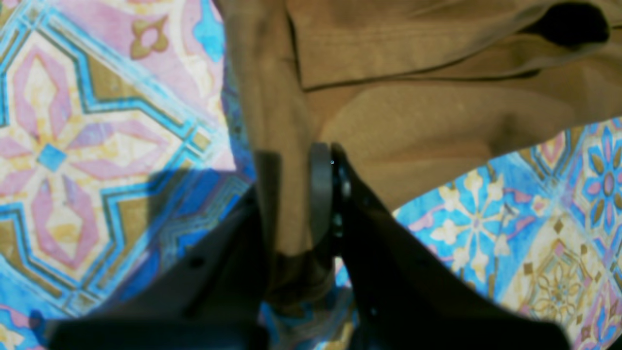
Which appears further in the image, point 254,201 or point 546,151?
point 546,151

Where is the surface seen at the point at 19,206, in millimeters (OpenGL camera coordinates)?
(-108, -10, -94)

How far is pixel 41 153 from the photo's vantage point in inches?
3.74

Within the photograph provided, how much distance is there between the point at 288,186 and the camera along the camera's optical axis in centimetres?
9.3

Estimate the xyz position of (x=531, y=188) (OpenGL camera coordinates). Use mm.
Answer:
(130, -6, -158)

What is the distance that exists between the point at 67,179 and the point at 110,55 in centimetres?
4.9

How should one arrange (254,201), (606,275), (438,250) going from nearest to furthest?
(254,201) < (438,250) < (606,275)

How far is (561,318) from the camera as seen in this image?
173 mm

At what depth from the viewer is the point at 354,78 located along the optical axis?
0.361 ft

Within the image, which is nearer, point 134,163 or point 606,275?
point 134,163

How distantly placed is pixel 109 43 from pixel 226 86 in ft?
0.146

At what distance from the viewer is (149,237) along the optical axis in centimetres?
10.5

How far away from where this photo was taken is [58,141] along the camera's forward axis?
0.096 m

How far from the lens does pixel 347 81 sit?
4.36 inches

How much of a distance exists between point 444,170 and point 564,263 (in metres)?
0.125

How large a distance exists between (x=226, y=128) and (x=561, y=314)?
0.784 ft

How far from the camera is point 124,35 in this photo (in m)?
0.100

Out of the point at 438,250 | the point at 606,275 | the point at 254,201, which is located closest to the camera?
the point at 254,201

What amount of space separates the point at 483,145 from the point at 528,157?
0.052 metres

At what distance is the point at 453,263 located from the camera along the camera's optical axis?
5.70 inches

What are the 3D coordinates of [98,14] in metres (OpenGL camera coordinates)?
(-0.082, 0.062, -0.098)

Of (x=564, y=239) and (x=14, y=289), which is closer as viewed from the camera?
(x=14, y=289)

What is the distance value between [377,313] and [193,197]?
0.269 feet
